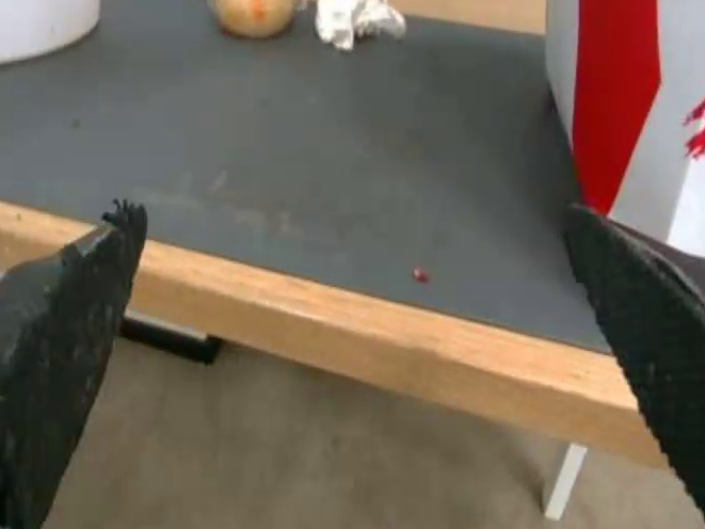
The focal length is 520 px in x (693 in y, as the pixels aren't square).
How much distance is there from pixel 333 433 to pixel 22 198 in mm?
902

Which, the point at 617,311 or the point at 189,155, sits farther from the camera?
the point at 189,155

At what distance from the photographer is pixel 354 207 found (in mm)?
302

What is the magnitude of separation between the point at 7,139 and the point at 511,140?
341mm

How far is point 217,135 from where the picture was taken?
34.4 cm

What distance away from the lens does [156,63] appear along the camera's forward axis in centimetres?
41.0

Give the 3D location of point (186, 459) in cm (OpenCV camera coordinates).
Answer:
(-33.5, 29.1, 103.8)

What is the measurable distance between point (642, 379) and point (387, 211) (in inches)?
8.03

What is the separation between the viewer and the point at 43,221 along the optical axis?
27.0cm

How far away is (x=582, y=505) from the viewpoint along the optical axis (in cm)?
109.9

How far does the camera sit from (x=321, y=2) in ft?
1.635

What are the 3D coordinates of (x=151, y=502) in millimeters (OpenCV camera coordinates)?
(-379, 336, 975)

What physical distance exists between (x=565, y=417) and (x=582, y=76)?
14.6 centimetres

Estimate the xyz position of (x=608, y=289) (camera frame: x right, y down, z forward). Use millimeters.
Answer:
(55, 4, 116)

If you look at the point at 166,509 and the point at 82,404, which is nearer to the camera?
the point at 82,404

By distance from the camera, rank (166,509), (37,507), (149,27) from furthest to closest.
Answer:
(166,509) > (149,27) > (37,507)

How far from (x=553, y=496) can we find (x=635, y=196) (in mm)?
940

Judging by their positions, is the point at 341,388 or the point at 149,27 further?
the point at 341,388

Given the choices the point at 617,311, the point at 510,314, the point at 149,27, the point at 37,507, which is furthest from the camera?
the point at 149,27

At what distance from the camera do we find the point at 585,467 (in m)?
1.165

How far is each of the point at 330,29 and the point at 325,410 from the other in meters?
0.793

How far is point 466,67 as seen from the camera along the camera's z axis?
47.5 cm

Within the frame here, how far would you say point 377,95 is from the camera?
0.415m
